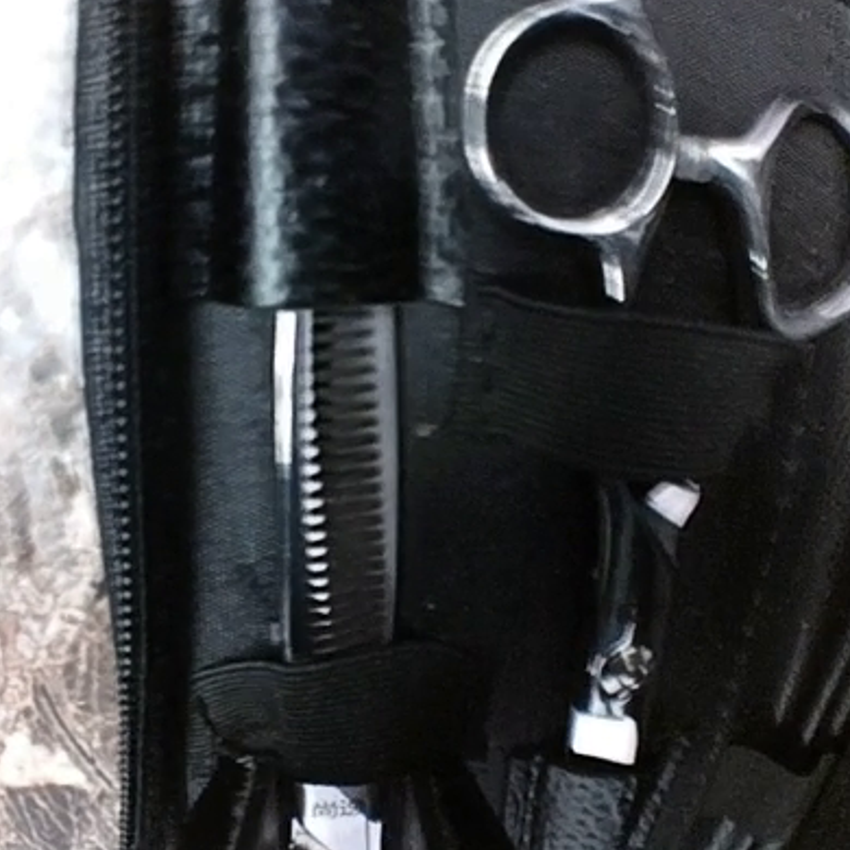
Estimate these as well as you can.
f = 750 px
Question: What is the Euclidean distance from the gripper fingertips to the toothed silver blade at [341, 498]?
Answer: About 4.3 centimetres.

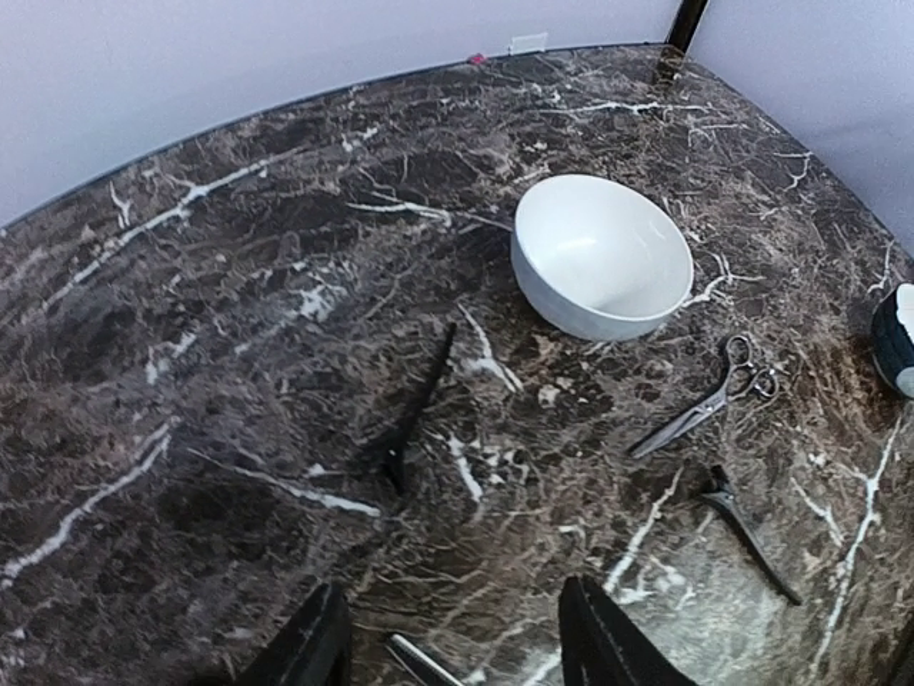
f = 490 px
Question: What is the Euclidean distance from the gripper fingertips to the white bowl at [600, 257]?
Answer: About 27.8 centimetres.

